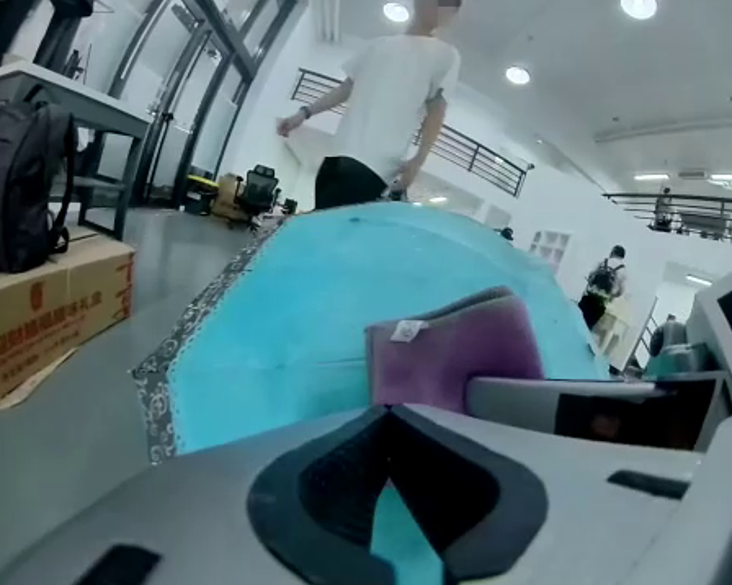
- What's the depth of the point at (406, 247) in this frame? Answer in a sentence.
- Measured from the camera, the point at (406, 247) is 0.29 m away.
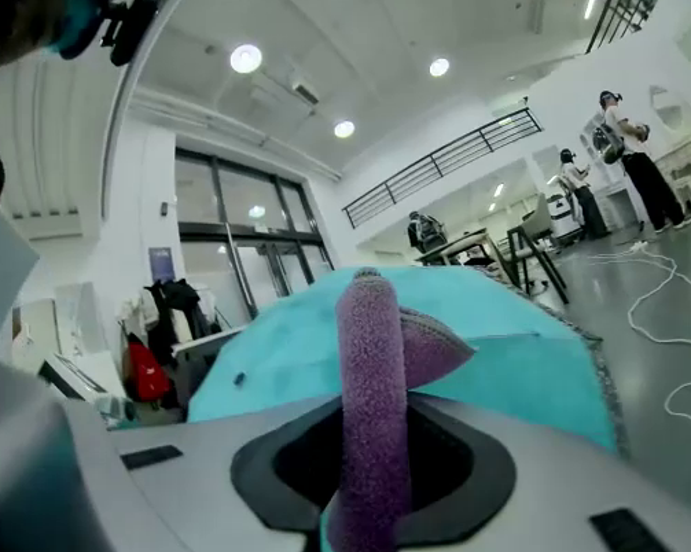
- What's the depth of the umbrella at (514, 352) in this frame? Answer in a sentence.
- Measured from the camera, the umbrella at (514, 352) is 0.17 m away.
